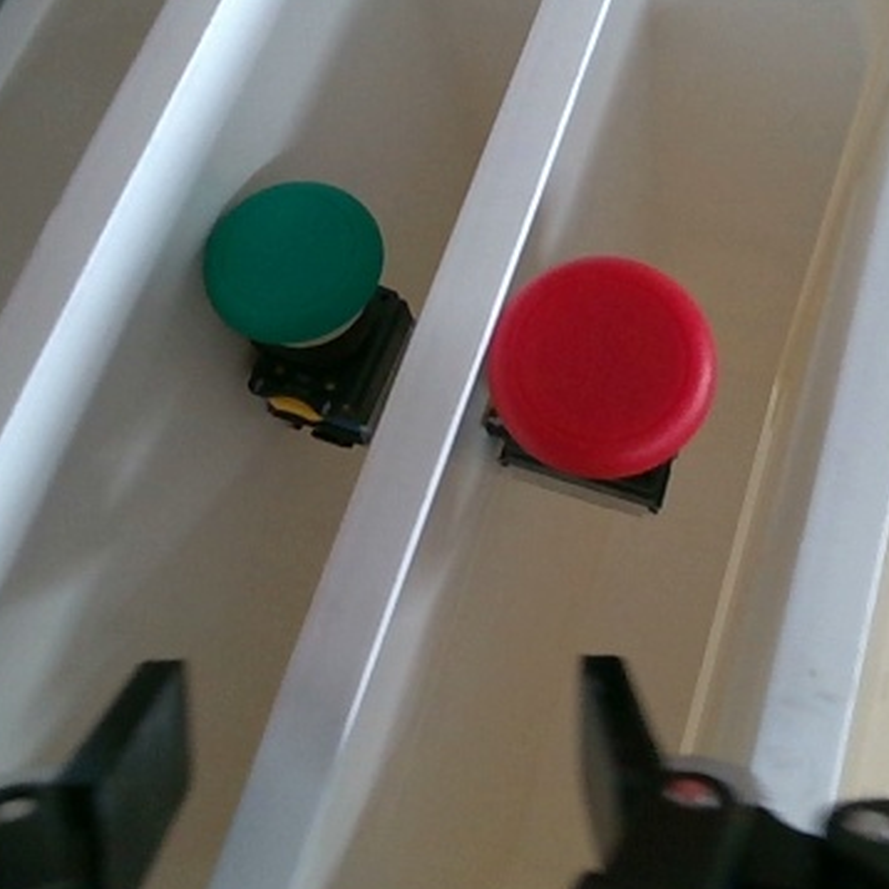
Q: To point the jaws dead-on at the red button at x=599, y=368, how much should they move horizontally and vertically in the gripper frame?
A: 3.5 cm right / 5.7 cm up.
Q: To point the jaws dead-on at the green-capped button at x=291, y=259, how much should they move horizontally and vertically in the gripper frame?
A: 2.2 cm left / 7.5 cm up.
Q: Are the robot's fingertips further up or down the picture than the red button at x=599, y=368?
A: Down.
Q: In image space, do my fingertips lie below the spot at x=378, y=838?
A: No.
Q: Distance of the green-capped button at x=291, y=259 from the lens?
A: 20.0 cm.
